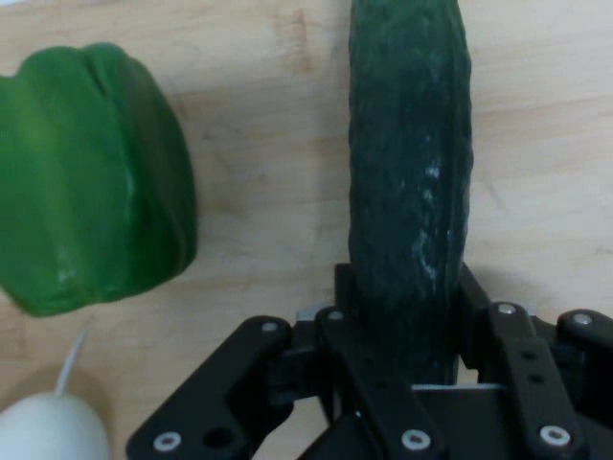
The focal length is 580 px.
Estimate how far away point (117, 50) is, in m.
0.170
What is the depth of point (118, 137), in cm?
16.2
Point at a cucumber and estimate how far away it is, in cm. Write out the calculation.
Position in the image: (409, 57)
Edge pixels: (350, 191), (468, 191)
Size in the image = 468 - 350 = 118 px
Real size: about 3.2 cm
Depth = focal length * real size / size in the image = 580 * 3.2 / 118 = 15.7 cm
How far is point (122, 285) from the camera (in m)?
0.167
